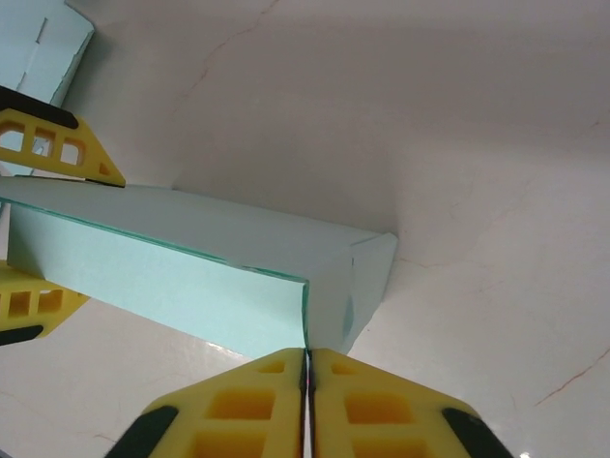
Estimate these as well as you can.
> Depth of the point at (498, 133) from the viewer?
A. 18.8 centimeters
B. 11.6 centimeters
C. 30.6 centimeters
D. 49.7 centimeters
A. 18.8 centimeters
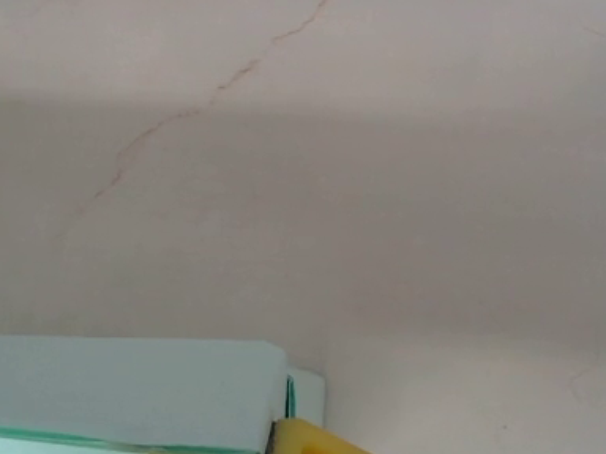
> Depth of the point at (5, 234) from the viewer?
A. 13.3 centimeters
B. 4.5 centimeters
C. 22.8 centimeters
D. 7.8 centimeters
C. 22.8 centimeters
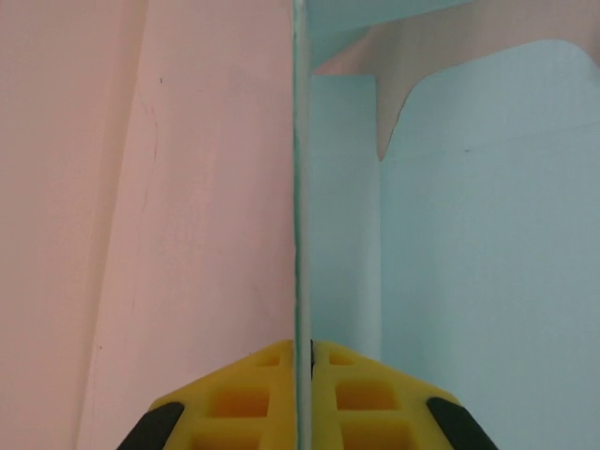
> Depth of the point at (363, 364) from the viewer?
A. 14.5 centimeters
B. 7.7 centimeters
B. 7.7 centimeters
